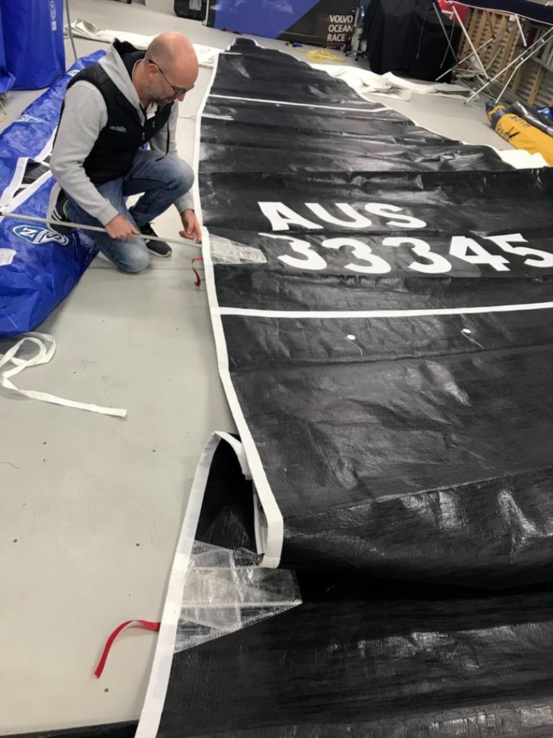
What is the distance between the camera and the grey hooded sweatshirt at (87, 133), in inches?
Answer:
Estimated at 116.5 inches.
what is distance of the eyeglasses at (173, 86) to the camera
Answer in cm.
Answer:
Depth: 293.8 centimeters.
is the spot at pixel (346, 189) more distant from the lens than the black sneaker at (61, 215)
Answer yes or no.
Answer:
yes
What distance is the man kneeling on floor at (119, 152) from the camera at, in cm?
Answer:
It's 320.2 centimeters away.
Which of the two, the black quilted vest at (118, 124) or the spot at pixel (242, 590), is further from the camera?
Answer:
The black quilted vest at (118, 124) is the more distant one.
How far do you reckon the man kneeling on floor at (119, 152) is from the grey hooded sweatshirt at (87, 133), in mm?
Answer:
252 millimeters
